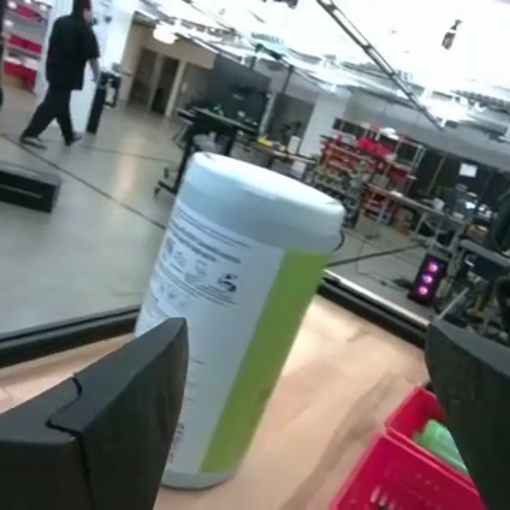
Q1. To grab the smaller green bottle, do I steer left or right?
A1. Right.

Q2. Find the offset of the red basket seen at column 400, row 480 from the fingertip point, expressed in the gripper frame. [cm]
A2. Right 8.4 centimeters, then down 20.5 centimeters, then forward 15.7 centimeters.

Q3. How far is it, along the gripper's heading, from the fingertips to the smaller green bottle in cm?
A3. 19.3 centimeters.

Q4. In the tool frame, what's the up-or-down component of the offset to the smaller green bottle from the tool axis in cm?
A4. Down 20.0 centimeters.

